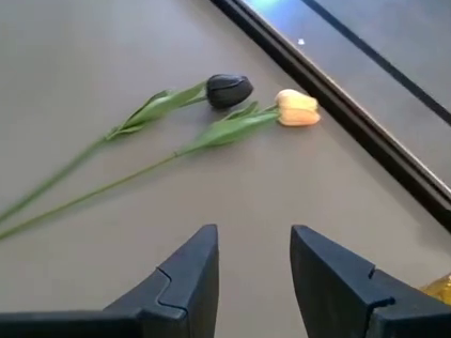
> How wide is the near-black tulip, so I know how far to open the claw? Use cm.
3.1 cm
